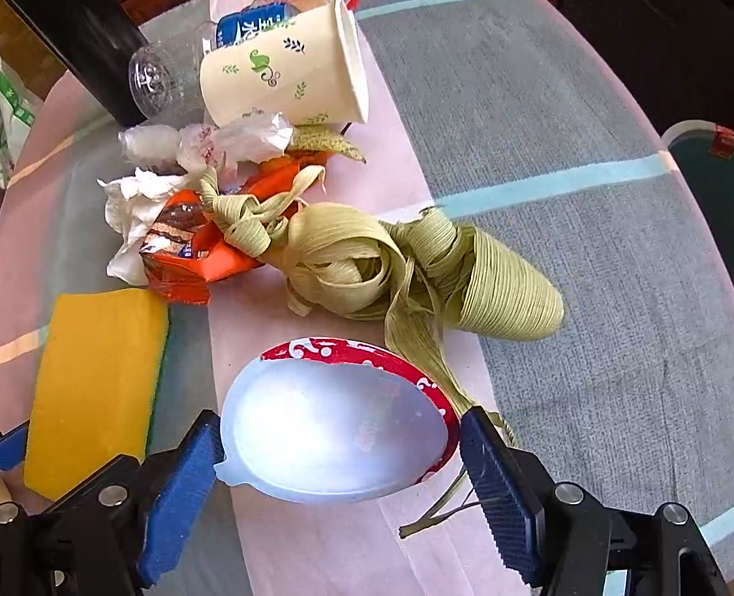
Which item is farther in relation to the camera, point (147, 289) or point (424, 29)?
point (424, 29)

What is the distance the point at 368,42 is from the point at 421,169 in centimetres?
13.3

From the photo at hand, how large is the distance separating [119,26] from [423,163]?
251mm

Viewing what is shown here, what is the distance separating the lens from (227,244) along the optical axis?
151 millimetres

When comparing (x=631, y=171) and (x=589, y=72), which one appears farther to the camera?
(x=589, y=72)

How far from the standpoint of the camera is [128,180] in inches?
7.37

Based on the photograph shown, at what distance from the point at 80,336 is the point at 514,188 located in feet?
0.788

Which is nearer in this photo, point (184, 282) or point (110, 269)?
point (184, 282)

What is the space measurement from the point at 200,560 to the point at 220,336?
0.399ft

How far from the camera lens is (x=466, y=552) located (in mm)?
147

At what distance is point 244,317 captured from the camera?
201 mm

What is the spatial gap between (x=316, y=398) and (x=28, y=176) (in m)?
0.429

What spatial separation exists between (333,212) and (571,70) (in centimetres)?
21.6

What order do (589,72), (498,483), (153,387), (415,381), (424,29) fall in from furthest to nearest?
(424,29), (589,72), (153,387), (415,381), (498,483)

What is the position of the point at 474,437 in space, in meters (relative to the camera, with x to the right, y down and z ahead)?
(0.028, 0.035, 0.096)

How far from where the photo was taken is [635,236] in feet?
0.586

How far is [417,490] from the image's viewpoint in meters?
0.161

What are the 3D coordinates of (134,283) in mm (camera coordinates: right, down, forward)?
(-131, -9, 199)

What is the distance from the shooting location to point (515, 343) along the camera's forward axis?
17.5cm

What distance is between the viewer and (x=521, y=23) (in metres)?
0.244

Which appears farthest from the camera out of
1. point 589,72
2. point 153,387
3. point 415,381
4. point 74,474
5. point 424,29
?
point 424,29

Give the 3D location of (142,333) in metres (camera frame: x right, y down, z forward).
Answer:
(-0.106, 0.016, 0.169)

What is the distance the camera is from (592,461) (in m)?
0.150
